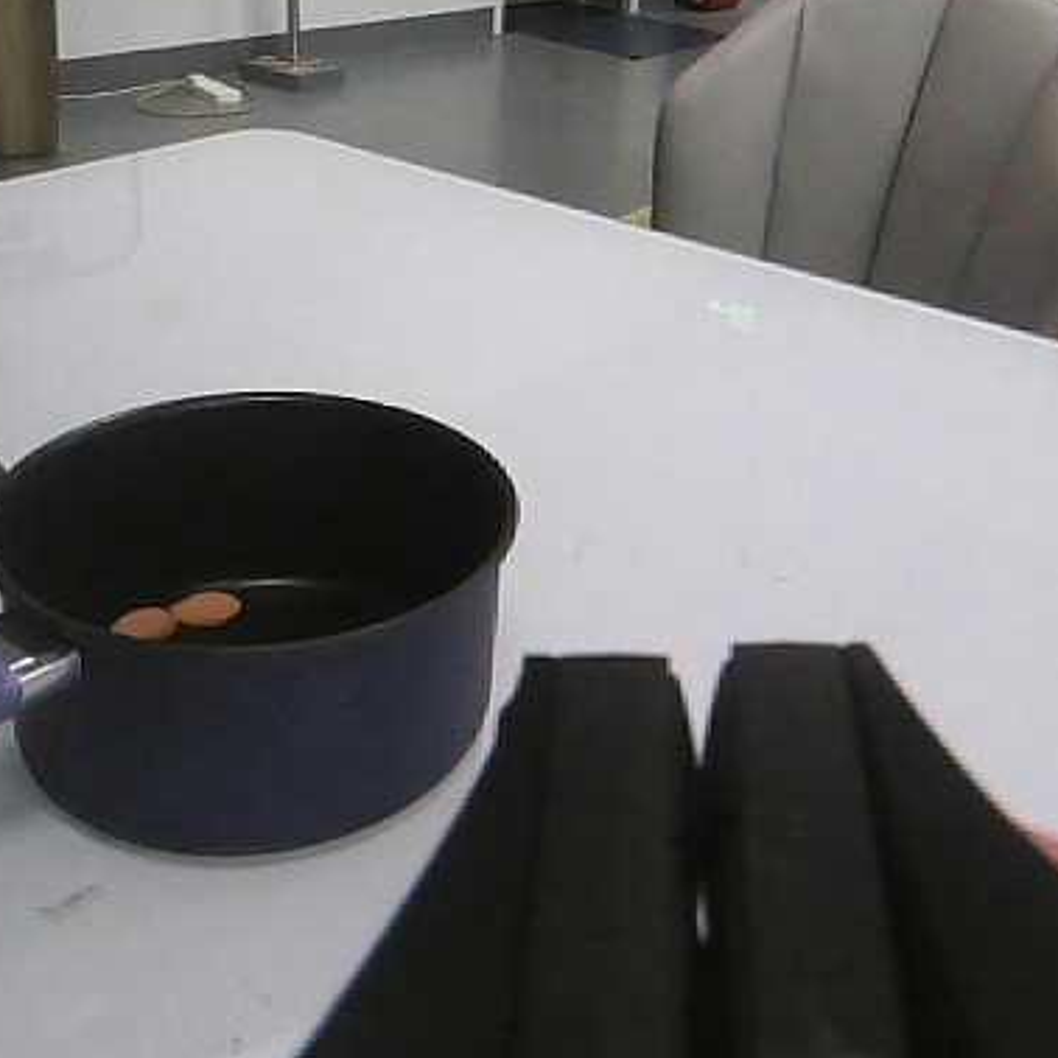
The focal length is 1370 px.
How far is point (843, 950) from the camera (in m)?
0.10
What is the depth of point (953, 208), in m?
1.42
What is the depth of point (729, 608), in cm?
59.4
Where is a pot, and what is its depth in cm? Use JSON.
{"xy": [267, 731], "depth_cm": 40.7}
